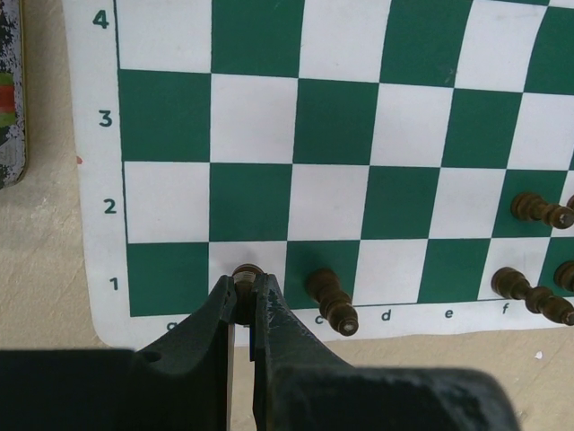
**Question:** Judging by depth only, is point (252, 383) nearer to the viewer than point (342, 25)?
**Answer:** No.

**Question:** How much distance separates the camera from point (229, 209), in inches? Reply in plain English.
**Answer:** Looks like 6.9 inches.

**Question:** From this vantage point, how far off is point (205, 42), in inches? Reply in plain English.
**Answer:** Maybe 6.1 inches.

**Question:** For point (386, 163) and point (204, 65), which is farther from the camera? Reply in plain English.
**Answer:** point (386, 163)

